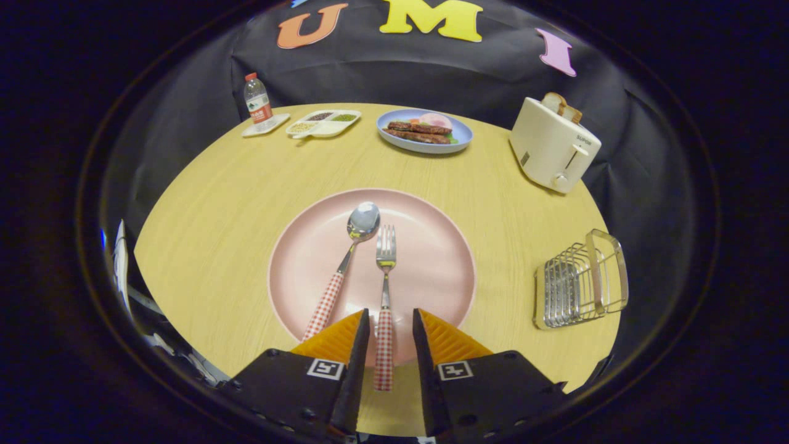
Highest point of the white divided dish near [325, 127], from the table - 0.8 inches
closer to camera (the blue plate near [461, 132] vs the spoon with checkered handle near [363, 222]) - the spoon with checkered handle
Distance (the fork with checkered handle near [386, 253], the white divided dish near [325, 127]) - 14.0 inches
